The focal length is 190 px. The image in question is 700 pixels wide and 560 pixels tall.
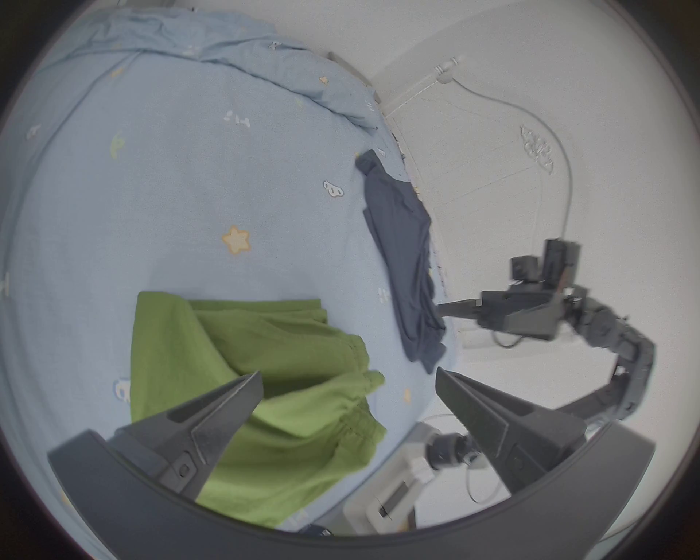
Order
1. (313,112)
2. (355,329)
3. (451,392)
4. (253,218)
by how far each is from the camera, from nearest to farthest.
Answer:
(451,392) < (253,218) < (355,329) < (313,112)

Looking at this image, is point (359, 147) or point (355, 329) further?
point (359, 147)

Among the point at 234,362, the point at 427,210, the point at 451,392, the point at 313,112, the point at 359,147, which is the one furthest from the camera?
the point at 427,210

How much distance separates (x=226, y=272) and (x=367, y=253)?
277 mm

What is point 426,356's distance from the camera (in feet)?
1.499

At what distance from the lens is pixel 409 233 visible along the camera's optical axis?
594 millimetres

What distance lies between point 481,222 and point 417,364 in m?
0.585

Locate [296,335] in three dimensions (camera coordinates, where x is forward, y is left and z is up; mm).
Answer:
(211, 62, -64)

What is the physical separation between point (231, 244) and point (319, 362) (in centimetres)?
17.7

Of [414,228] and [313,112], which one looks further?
[414,228]

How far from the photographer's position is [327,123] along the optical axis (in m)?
0.435

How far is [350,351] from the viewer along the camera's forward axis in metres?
0.242

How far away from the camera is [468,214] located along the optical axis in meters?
0.661

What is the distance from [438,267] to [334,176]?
55.1 cm

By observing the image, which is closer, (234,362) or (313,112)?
(234,362)

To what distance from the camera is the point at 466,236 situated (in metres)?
0.677

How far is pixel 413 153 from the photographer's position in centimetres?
80.7

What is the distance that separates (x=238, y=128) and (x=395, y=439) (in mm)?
666

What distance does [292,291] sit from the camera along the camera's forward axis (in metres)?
0.253

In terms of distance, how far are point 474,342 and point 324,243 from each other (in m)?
0.719

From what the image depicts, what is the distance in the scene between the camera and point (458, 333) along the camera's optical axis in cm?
69.1

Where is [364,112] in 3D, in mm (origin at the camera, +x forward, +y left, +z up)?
(524, -52, 584)

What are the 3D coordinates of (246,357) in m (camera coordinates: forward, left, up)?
(0.166, 0.103, -0.077)
